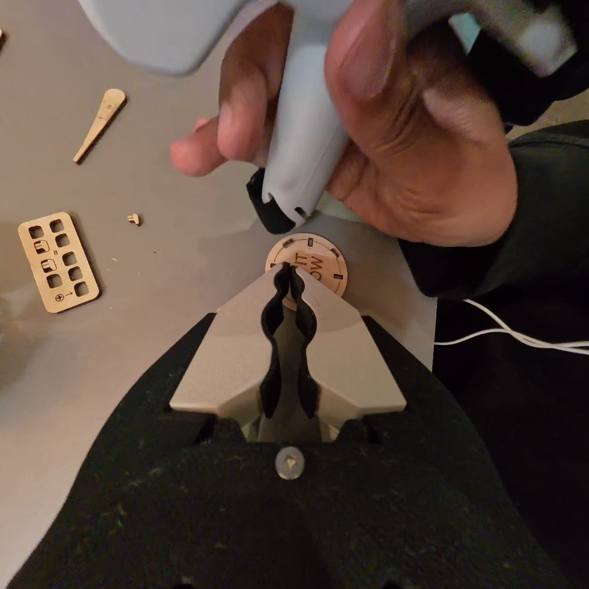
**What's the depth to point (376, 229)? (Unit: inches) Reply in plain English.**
The z-distance from the camera to point (376, 229) is 7.1 inches.

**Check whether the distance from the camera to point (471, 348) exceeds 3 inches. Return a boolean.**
true

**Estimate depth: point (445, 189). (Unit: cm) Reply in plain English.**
Looking through the camera, point (445, 189) is about 9.0 centimeters away.

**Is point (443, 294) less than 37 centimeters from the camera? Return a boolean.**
true

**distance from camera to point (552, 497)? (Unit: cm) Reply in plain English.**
The range from the camera to point (552, 497) is 11.7 centimeters.

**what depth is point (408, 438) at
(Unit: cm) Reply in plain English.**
Point (408, 438) lies at roughly 5.8 centimeters from the camera.

